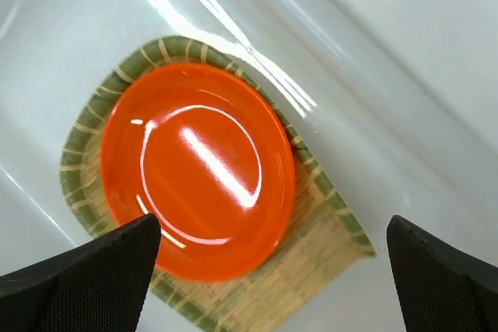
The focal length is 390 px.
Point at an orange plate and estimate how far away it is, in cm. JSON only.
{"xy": [197, 155], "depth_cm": 27.2}
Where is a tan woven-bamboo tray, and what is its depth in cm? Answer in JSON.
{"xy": [242, 310], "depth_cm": 28.4}
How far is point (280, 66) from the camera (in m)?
0.272
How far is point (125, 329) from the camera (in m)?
0.119
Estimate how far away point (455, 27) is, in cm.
25.5
